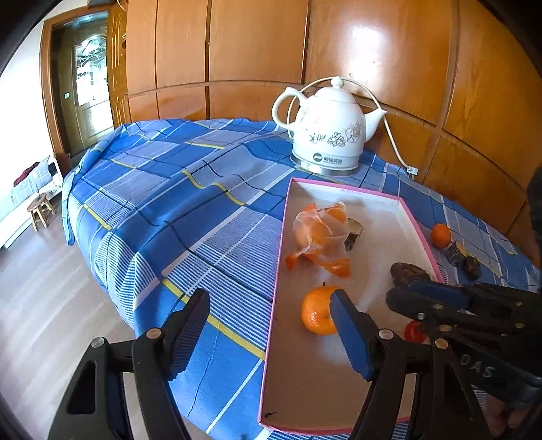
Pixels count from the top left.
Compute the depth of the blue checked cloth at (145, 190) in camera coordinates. 0.323 m.
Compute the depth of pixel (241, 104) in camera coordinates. 0.600 m.
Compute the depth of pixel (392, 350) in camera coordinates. 0.060 m.
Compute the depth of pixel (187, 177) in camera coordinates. 0.321 m.
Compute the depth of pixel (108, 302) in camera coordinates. 0.732 m.
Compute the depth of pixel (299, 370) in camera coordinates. 0.139 m.
